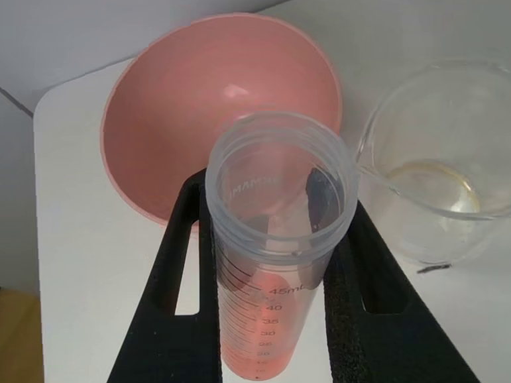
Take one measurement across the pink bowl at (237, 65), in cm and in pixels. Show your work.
Actual span: about 14.9 cm
Opposite edges: (104, 162), (318, 47)
Span in the image = sqrt((318 - 104)^2 + (162 - 47)^2) = 243 px
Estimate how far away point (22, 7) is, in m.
0.316
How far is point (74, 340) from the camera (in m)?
0.314
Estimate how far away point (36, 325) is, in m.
1.166
